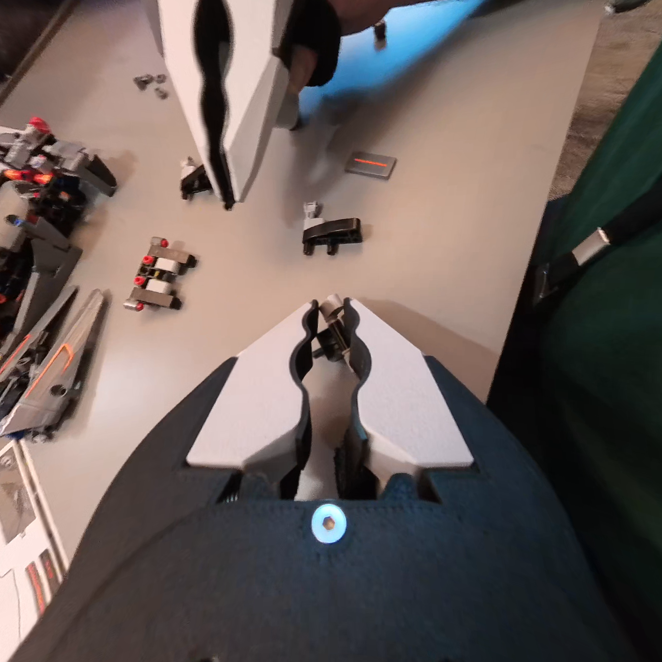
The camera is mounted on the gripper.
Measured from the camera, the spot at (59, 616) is 0.042 meters away.
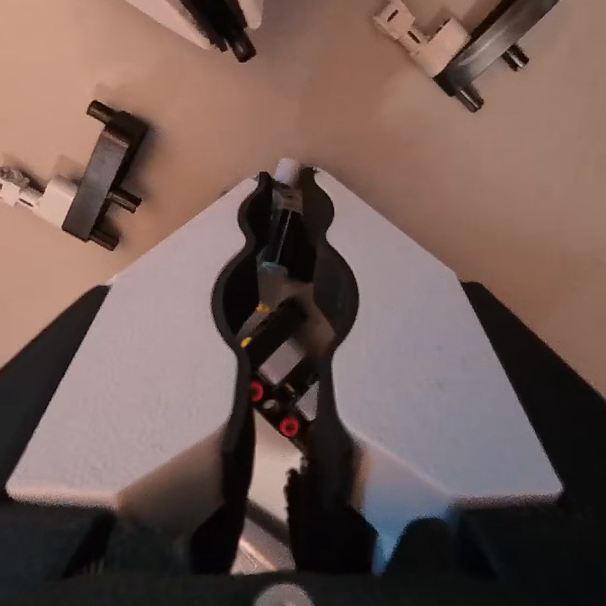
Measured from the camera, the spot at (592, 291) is 0.182 meters away.
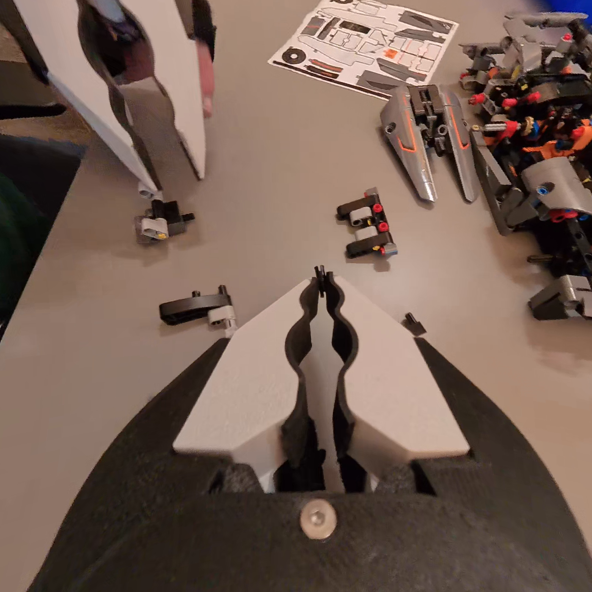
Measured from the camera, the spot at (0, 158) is 0.333 meters away.
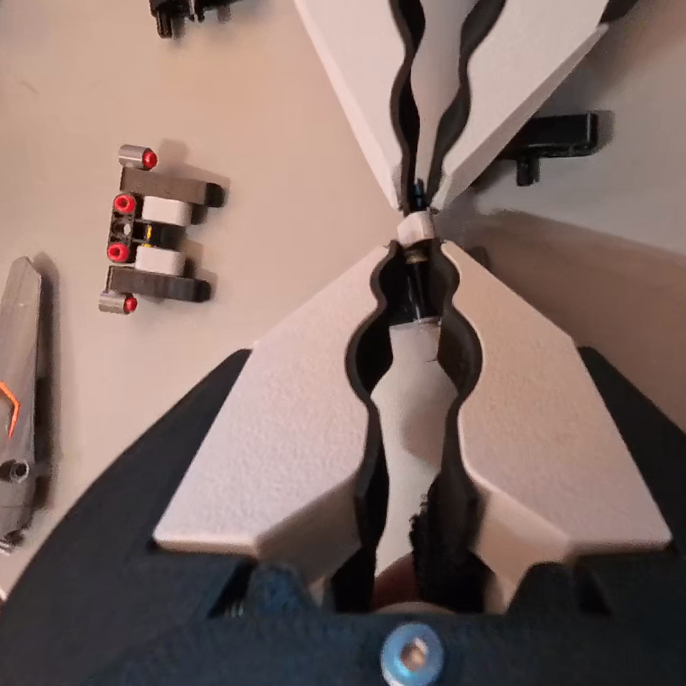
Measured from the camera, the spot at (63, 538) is 0.072 meters away.
